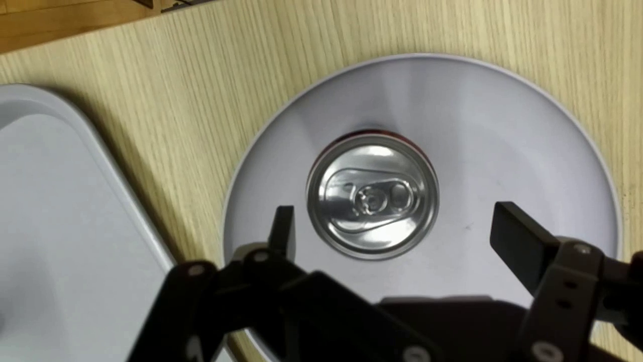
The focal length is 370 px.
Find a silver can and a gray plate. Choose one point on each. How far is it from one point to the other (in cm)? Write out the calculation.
Silver can: pixel (371, 187), depth ≈ 15.0 cm
Gray plate: pixel (505, 144), depth ≈ 24.1 cm
Difference across the image ≈ 10.3 cm
Depth difference = 24.1 − 15.0 = 9.1 cm
Distance = √(difference across the image² + depth difference²) = √(10.3² + 9.1²) = 13.7 cm
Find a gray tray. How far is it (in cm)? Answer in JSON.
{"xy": [86, 259], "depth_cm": 28.5}
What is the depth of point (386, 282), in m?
0.27
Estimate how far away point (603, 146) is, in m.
0.24
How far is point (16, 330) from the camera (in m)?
0.30
